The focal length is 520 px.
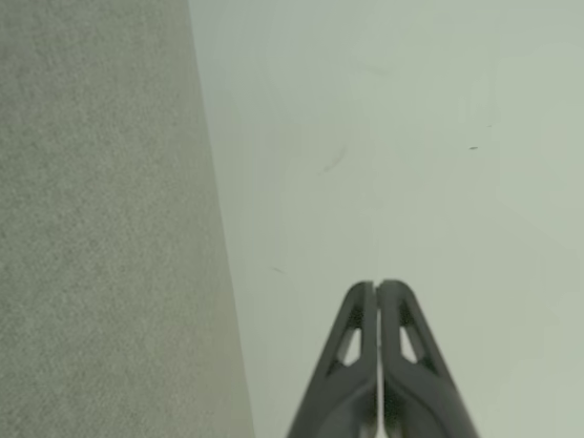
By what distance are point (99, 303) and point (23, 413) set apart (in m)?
0.052

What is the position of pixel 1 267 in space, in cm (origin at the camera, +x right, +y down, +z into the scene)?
(-8.9, 1.5, 17.2)

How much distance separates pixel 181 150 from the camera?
0.308 meters

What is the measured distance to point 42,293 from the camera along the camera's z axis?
7.52 inches

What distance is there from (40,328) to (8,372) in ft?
0.061

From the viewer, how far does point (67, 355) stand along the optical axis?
206 mm

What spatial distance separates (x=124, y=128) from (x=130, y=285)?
0.071 m

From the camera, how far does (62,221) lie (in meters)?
0.199

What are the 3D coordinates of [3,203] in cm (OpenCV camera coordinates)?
(-8.8, -0.5, 17.1)

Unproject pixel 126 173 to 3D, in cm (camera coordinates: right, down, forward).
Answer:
(-7.3, -2.1, 24.5)

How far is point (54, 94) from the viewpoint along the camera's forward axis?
0.192 meters

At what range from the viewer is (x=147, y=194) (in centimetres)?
26.7

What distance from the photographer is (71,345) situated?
0.208m

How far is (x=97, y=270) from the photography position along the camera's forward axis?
0.730ft

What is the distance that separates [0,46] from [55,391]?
0.119 metres

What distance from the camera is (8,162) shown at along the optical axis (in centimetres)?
17.2
